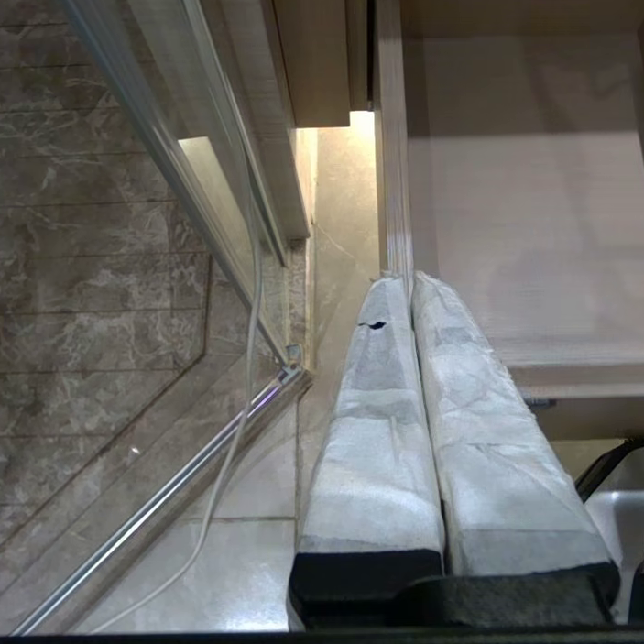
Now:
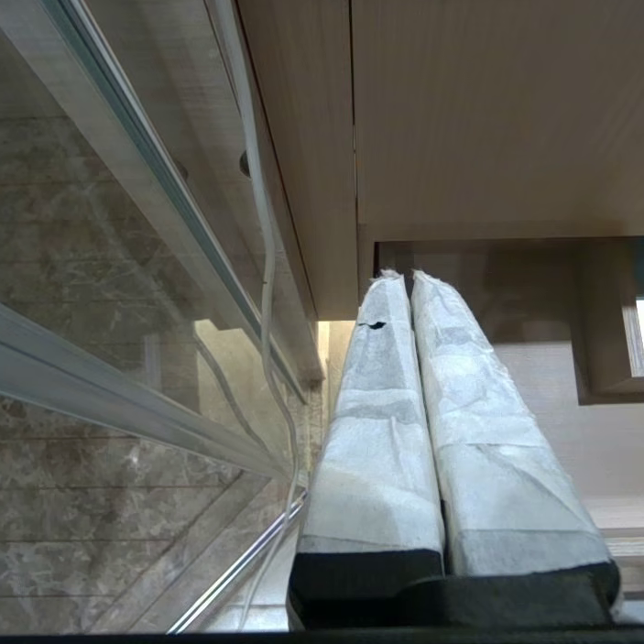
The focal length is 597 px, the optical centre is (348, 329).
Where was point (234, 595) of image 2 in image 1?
[191, 505]
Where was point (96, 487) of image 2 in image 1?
[18, 373]
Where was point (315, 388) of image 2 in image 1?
[297, 249]
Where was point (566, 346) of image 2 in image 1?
[631, 138]
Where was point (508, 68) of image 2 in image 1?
out of view
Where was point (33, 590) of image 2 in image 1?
out of view
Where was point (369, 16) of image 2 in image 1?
out of view
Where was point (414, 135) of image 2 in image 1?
out of view
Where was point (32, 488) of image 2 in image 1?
out of view
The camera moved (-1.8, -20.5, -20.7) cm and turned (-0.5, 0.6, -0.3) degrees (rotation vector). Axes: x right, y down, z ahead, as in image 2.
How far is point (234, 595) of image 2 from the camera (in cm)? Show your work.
Match in image 1: (191, 505)
Lens distortion: small
Corrected for the turn = (191, 505) rotated by (0.5, -0.6, 0.3) degrees = (184, 499)
Disparity in y = 499 − 595 = -96 px
Pixels from centre = 499 − 329 = 170 px
Depth = (focal length × move down − pixels from centre × move ahead) ÷ disparity = (597 × (-20.5) − 170 × (-20.7)) ÷ (-96) = (-12238.5 − (-3519)) ÷ (-96) = -8719.5 ÷ (-96) = 90.8 cm
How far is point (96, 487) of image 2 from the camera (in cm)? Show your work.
Match in image 1: (18, 373)
Lens distortion: small
Corrected for the turn = (18, 373) rotated by (0.5, -0.6, 0.3) degrees = (10, 366)
Disparity in y = 366 − 487 = -121 px
Pixels from centre = 366 − 329 = 37 px
Depth = (focal length × move down − pixels from centre × move ahead) ÷ disparity = (597 × (-20.5) − 37 × (-20.7)) ÷ (-121) = (-12238.5 − (-765.9)) ÷ (-121) = -11472.6 ÷ (-121) = 94.8 cm
